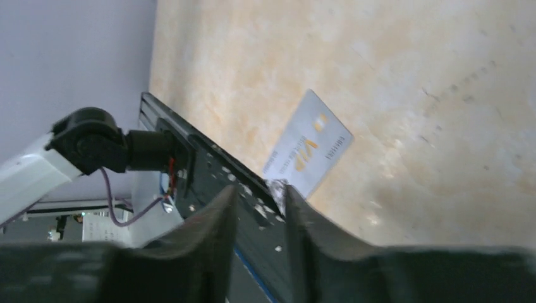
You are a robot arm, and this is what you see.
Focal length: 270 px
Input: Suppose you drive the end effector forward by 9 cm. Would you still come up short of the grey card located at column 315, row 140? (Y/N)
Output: N
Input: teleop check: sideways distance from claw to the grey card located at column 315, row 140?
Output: 1.4 in to the right
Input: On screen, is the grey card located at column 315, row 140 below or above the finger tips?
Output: above
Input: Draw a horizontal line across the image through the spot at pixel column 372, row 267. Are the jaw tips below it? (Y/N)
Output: N
